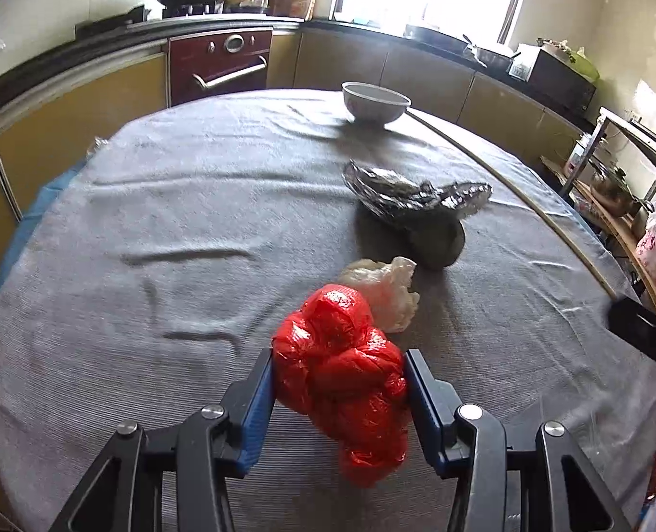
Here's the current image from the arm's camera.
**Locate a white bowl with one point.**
(376, 102)

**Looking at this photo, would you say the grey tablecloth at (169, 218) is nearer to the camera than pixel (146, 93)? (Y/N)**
Y

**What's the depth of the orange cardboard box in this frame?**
The camera can't see the orange cardboard box from here.

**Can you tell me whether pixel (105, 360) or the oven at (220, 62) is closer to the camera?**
pixel (105, 360)

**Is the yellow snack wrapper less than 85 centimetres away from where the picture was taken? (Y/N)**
I can't answer that: there isn't a yellow snack wrapper in the photo.

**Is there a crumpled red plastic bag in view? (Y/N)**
Y

